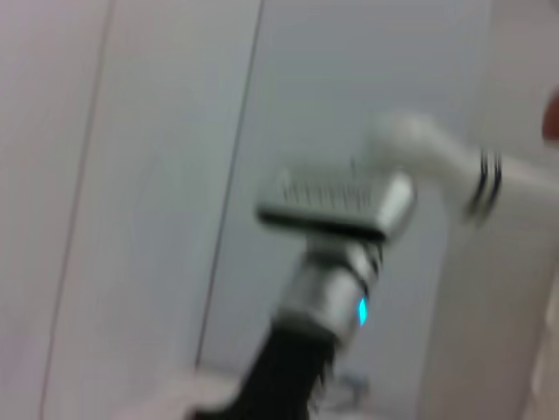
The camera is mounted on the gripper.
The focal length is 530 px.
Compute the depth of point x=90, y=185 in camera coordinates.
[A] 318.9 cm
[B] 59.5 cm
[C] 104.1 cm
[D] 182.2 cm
[B] 59.5 cm
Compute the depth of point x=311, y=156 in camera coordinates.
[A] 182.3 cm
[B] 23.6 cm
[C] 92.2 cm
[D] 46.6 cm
[C] 92.2 cm
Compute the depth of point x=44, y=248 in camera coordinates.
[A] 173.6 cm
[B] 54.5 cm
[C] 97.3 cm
[B] 54.5 cm
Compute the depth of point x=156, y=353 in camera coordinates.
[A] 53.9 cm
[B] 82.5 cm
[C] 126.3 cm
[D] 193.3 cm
[B] 82.5 cm
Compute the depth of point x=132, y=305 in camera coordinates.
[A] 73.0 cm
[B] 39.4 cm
[A] 73.0 cm
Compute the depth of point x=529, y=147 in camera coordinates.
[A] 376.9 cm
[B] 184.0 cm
[B] 184.0 cm
